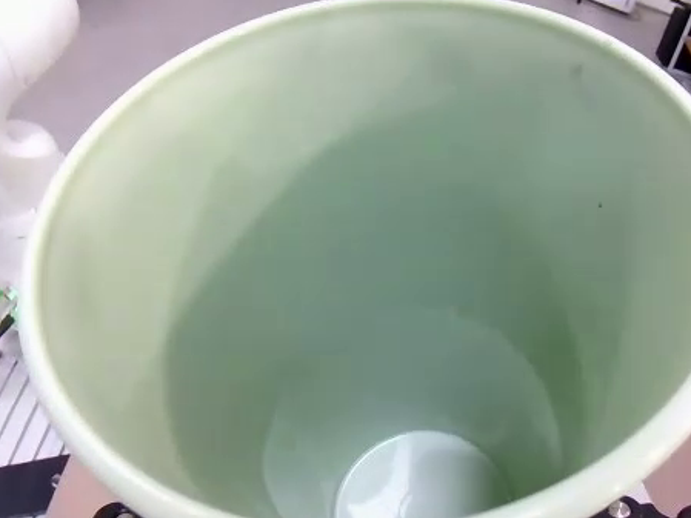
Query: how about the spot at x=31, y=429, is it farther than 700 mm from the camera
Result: nope
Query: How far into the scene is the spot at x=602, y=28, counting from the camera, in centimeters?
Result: about 283.9 cm
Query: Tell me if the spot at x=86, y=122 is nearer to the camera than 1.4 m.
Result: nope
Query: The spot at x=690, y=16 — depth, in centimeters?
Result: about 233.4 cm
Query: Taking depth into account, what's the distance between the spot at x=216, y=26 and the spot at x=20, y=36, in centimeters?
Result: about 231.2 cm
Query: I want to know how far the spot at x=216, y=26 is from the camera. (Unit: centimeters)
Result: about 250.4 cm
